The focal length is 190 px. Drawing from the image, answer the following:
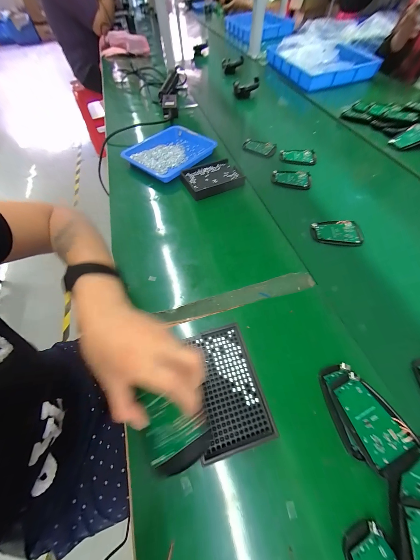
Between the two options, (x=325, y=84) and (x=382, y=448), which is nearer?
(x=382, y=448)

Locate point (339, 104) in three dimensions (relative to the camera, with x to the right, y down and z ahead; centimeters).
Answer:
(56.6, -76.8, 82.8)

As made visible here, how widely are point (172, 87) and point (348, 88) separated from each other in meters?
0.73

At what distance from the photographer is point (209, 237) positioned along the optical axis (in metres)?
0.54

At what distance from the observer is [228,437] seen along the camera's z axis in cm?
21.7

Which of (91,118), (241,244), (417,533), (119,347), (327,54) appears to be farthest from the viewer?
(91,118)

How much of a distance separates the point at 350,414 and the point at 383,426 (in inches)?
1.37

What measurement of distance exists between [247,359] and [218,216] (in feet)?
1.20

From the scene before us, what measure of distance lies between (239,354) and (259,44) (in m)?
1.72

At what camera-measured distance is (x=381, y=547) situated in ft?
0.60

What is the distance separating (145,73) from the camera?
832mm

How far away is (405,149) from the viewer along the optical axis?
0.54 meters

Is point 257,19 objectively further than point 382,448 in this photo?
Yes

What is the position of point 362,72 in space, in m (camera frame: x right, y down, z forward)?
(0.609, -0.826, 0.754)

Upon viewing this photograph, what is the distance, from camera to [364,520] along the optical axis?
0.20 m

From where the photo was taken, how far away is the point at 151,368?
149mm

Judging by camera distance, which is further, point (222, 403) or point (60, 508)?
point (60, 508)

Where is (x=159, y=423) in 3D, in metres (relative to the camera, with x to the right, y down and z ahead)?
(-0.045, 0.129, 0.170)

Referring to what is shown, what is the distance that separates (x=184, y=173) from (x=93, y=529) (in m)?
0.69

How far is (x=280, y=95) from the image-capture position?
0.89 meters

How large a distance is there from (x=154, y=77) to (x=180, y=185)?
0.74 metres

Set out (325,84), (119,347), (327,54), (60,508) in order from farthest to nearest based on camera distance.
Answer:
(327,54), (325,84), (60,508), (119,347)

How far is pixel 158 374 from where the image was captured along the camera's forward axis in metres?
0.15
